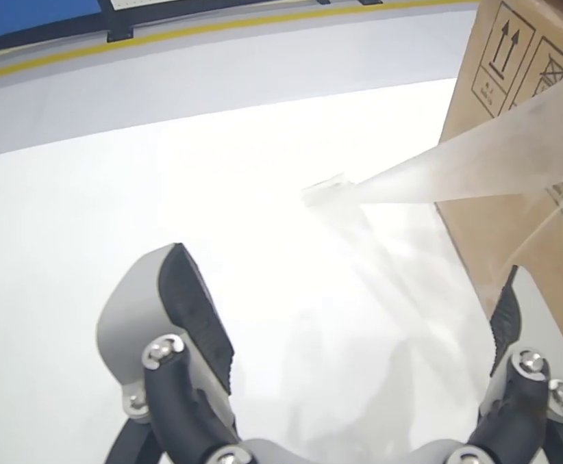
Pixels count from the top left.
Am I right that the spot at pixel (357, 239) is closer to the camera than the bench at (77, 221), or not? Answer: Yes.
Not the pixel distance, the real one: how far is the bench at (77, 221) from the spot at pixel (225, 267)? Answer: About 141 millimetres.
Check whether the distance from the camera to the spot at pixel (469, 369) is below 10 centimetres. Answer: No.
